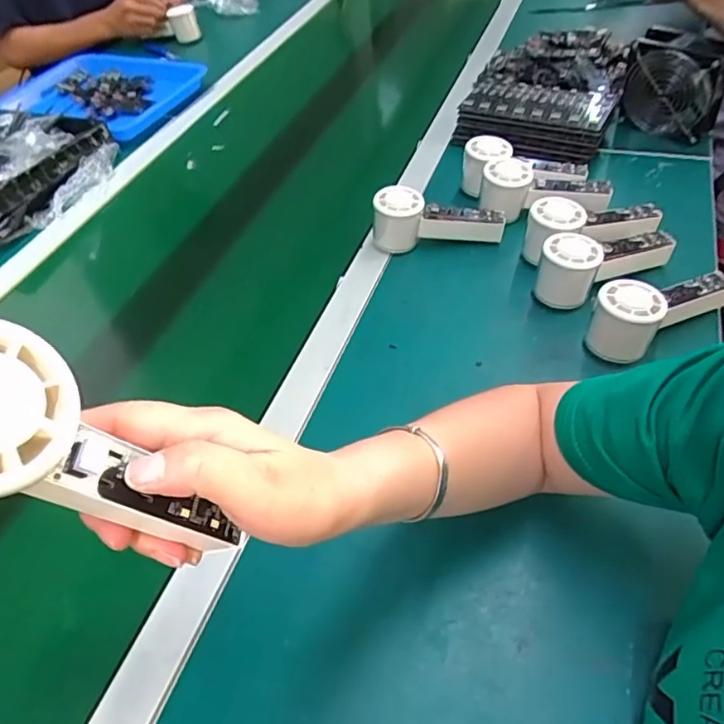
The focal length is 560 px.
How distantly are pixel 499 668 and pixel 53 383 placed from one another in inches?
13.11

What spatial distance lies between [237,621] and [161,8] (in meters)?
1.262

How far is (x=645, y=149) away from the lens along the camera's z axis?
0.787 meters

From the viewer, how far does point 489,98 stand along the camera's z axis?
81.2 cm

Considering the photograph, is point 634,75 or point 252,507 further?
point 634,75

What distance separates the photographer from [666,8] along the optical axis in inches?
46.57

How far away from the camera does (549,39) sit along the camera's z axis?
948 mm

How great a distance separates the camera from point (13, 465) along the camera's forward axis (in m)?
0.180

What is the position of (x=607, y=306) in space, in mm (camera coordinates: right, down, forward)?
(220, -49, 500)

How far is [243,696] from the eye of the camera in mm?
370

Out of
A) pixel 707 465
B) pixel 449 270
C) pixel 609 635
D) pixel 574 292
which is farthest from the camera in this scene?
pixel 449 270

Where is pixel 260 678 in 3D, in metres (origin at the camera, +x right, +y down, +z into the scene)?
(-0.069, 0.214, 0.378)

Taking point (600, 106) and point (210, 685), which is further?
point (600, 106)

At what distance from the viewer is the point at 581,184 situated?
26.53 inches

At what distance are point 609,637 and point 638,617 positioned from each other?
25mm

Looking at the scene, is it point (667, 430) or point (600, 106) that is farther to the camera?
point (600, 106)

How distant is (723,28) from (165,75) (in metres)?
1.017

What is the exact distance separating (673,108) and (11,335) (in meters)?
0.878

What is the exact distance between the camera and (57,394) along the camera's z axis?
0.195 metres

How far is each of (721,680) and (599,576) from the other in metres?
0.154

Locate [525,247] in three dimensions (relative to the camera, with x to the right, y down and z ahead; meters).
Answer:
(0.185, -0.130, 0.632)

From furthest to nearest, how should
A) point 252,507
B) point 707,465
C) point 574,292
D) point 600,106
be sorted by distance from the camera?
point 600,106 > point 574,292 > point 707,465 > point 252,507

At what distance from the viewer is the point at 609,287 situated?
1.671 feet
